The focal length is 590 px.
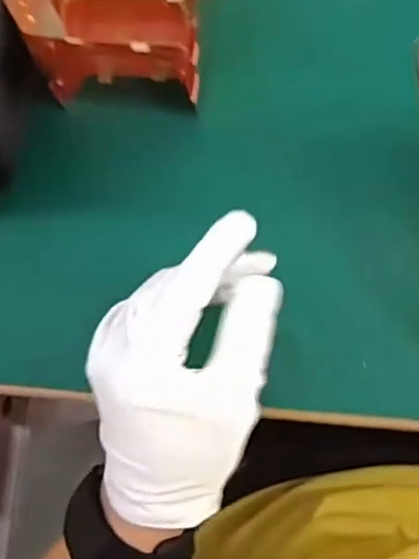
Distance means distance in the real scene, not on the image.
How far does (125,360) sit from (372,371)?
0.145 metres

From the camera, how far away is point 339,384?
1.054ft

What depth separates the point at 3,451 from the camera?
1.668 ft

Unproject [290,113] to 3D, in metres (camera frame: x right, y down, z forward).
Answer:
(0.058, -0.117, 0.403)

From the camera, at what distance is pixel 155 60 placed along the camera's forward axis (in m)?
0.361

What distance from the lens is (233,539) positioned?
373 mm

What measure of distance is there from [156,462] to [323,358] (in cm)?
11.3

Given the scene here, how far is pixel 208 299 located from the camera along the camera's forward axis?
250 millimetres

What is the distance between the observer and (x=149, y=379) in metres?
0.240

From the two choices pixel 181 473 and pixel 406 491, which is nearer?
pixel 181 473

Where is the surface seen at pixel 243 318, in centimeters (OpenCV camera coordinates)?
(1.5, 1.5, 24.7)

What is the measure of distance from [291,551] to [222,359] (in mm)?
170

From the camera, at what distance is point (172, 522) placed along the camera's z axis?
27.2 centimetres

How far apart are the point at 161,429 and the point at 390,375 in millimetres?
139

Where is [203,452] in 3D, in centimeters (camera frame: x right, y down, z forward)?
(-0.1, 6.9, 25.2)

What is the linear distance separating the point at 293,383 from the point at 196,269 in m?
0.107

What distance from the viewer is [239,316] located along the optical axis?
24.7cm

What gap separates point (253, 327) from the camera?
24.8cm

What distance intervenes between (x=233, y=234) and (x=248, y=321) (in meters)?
0.037
